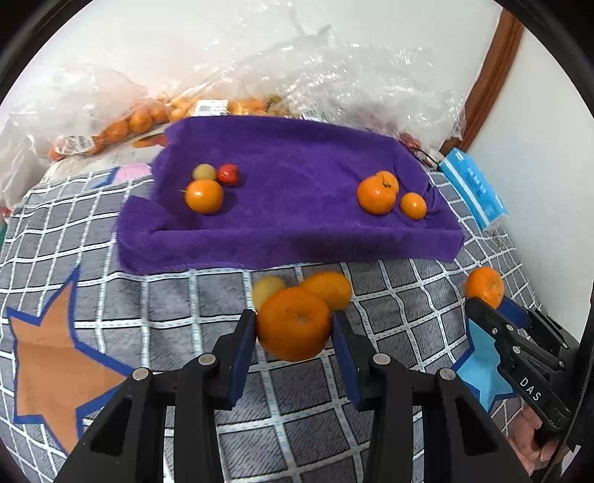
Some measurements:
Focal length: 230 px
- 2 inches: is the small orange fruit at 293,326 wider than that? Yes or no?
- no
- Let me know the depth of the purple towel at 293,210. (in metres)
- The purple towel at 293,210 sits about 0.22 metres away.
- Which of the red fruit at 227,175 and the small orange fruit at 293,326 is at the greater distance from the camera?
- I'd go with the red fruit.
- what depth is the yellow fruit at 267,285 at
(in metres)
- Its depth is about 0.15 metres.
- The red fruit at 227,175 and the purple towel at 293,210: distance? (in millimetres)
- Around 74 millimetres, point to point.
